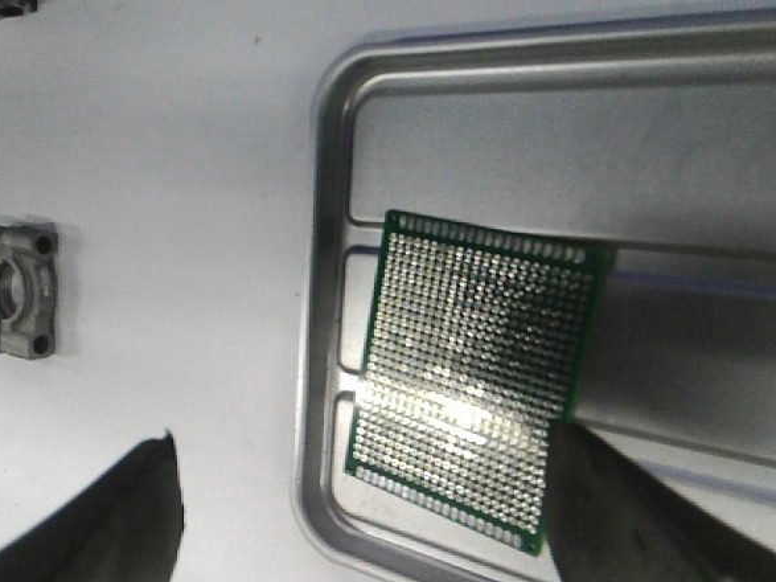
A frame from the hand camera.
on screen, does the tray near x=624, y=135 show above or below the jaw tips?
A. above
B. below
A. above

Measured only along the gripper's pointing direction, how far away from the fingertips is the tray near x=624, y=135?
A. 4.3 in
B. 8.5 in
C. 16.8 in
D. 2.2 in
D. 2.2 in

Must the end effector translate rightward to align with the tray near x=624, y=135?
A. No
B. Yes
B. Yes

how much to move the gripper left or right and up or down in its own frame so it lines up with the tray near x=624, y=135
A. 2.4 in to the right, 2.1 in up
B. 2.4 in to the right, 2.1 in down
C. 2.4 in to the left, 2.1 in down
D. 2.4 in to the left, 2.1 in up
A. 2.4 in to the right, 2.1 in up

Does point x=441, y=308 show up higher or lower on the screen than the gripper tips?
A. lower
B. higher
B. higher

